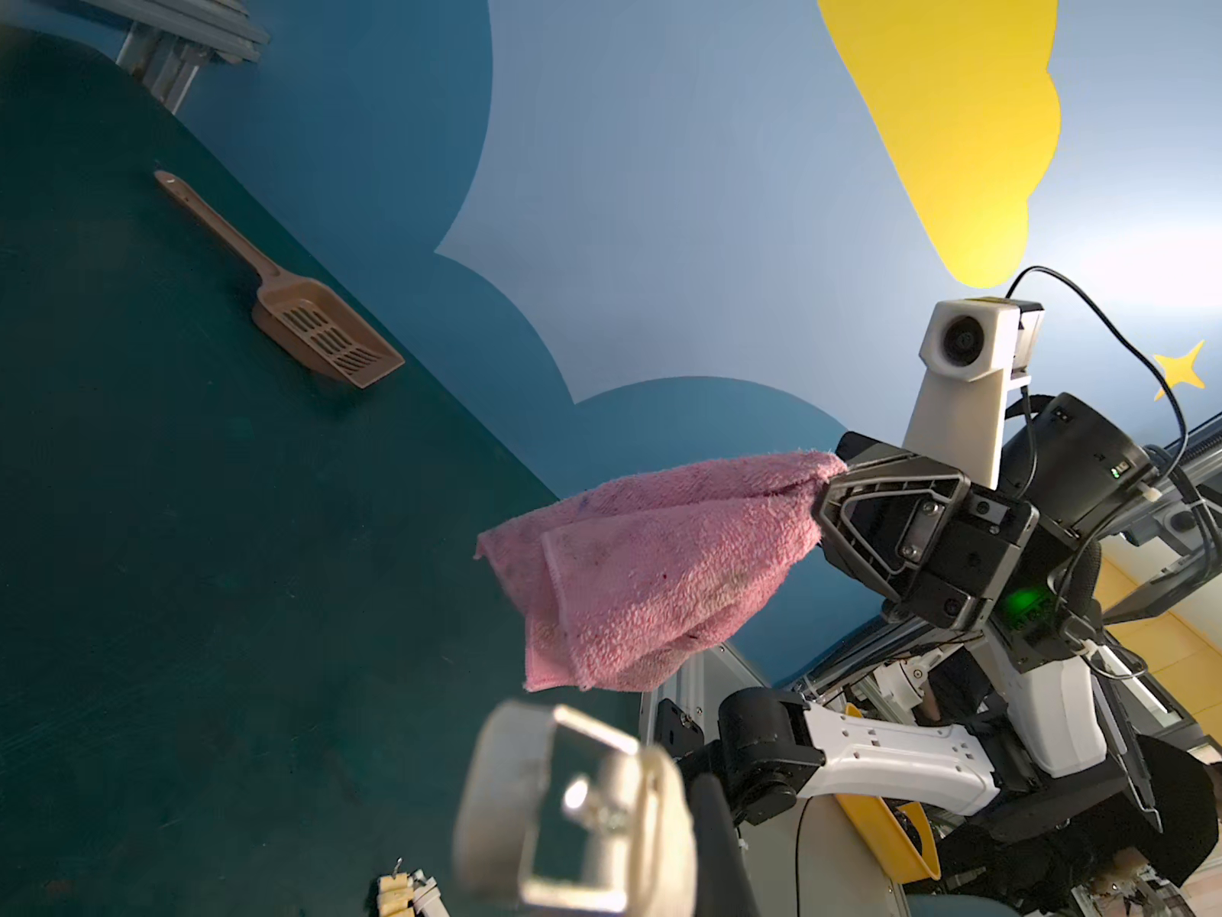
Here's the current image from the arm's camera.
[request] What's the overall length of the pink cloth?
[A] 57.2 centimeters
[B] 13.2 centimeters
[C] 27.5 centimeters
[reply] B
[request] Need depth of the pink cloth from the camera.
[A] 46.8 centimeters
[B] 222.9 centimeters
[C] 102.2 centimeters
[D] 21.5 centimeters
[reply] D
